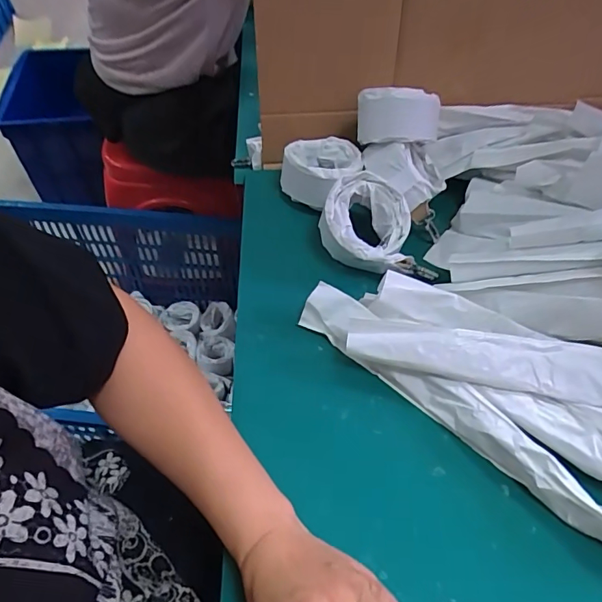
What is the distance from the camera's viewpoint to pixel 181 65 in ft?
2.81

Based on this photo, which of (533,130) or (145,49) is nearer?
(533,130)

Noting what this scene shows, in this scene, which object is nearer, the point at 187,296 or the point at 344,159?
the point at 344,159

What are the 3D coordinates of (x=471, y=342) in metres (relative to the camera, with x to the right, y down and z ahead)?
(0.149, 0.036, 0.405)

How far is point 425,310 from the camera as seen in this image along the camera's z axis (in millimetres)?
430

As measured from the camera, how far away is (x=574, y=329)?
0.41 metres

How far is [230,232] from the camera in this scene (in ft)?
3.41

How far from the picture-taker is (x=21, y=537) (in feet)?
0.69

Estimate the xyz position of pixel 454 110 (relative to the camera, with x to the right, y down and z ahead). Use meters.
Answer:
(0.190, -0.235, 0.576)

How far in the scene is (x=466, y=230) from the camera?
546 mm

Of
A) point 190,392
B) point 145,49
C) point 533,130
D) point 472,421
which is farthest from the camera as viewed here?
point 145,49

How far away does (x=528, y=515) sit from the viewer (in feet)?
1.21

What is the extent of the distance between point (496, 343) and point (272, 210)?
1.069 ft

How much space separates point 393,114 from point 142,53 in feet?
1.77

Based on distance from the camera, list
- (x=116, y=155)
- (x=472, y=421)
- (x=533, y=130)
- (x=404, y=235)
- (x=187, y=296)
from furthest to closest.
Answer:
(x=187, y=296)
(x=116, y=155)
(x=533, y=130)
(x=404, y=235)
(x=472, y=421)

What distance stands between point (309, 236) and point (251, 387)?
0.20 meters

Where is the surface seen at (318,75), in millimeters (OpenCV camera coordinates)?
(33, -416, 857)

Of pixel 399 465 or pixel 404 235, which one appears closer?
pixel 399 465

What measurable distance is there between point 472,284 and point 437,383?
119 mm

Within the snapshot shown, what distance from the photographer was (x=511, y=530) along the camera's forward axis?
0.36 metres

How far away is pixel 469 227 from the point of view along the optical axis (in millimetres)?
543

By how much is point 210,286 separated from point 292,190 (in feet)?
2.36

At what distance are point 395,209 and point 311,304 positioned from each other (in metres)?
0.14
